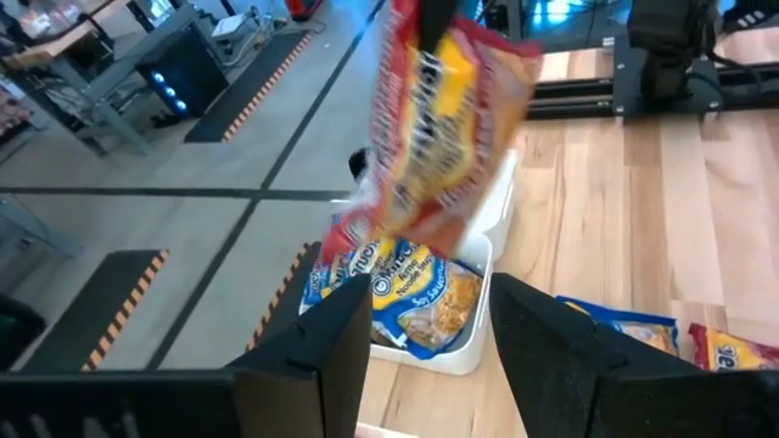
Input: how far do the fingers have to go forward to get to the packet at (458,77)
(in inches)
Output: 4.3
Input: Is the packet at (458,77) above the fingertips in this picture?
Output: yes
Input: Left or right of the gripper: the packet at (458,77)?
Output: right
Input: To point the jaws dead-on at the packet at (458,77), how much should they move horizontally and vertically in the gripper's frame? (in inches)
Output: right 0.8 / up 2.2
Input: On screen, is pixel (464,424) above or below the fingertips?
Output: below
